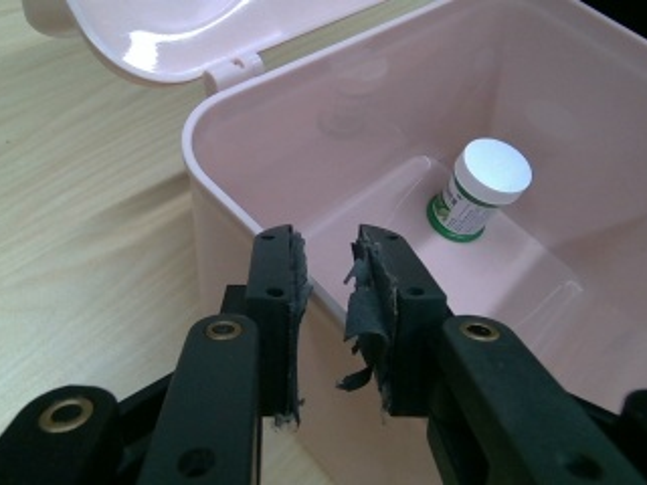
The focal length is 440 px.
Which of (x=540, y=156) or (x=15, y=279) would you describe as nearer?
(x=15, y=279)

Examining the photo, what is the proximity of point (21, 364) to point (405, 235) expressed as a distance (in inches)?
8.76

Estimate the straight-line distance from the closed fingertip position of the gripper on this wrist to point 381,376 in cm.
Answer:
3.7

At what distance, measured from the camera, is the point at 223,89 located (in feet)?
0.46

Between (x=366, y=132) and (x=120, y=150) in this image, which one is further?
(x=120, y=150)

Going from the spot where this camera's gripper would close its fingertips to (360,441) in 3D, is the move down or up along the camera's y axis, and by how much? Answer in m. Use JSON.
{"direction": "down", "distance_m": 0.057}

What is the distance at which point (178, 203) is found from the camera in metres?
0.26

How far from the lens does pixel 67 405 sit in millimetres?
57

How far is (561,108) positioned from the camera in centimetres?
25.0

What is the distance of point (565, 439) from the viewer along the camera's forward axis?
2.06 inches

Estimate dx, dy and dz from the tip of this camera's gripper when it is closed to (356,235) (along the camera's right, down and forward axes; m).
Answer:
(0.020, -0.012, 0.163)

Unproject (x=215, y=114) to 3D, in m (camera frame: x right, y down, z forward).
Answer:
(-0.034, -0.041, 0.136)

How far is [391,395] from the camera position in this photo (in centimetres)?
8.2

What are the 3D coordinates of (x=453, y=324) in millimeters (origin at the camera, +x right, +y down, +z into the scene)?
(22, 14, 75)

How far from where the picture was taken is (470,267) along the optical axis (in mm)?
283

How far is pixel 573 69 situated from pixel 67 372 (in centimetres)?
29.4

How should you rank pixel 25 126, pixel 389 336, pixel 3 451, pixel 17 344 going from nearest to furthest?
pixel 3 451
pixel 389 336
pixel 17 344
pixel 25 126

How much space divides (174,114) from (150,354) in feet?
0.57

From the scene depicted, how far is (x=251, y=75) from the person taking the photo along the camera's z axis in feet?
0.47

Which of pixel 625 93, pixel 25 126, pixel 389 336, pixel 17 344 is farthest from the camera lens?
pixel 25 126

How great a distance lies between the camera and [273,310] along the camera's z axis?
0.08 m

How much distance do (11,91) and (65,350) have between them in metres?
0.20

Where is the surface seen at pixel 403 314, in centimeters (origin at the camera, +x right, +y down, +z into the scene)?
(1.4, 1.3, 7.8)

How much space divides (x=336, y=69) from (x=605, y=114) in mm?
154

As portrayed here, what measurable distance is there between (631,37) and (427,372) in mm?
219

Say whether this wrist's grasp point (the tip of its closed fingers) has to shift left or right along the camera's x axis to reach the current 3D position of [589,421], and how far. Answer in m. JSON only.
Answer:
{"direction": "right", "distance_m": 0.031}

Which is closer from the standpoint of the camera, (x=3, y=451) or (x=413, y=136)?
(x=3, y=451)
